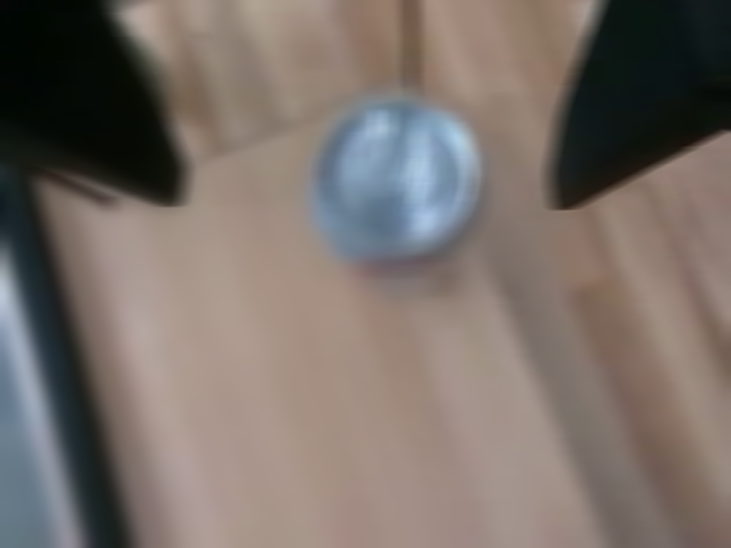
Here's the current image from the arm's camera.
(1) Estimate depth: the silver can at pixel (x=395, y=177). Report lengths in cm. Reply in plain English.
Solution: The silver can at pixel (x=395, y=177) has a depth from the camera of 17.0 cm.
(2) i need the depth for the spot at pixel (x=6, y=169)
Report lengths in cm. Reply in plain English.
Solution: The distance from the camera to the spot at pixel (x=6, y=169) is 35.3 cm.
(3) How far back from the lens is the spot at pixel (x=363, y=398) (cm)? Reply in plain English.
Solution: The range from the camera to the spot at pixel (x=363, y=398) is 28.1 cm.
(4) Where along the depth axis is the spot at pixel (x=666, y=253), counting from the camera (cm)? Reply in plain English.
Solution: In this image, the depth of the spot at pixel (x=666, y=253) is roughly 31.5 cm.
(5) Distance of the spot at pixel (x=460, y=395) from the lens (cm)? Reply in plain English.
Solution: The range from the camera to the spot at pixel (x=460, y=395) is 27.5 cm.
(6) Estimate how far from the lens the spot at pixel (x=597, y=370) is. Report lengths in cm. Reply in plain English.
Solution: The distance between the lens and the spot at pixel (x=597, y=370) is 30.9 cm.
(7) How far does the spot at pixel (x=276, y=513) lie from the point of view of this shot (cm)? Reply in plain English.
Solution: Along the camera's viewing axis, the spot at pixel (x=276, y=513) is 28.2 cm out.
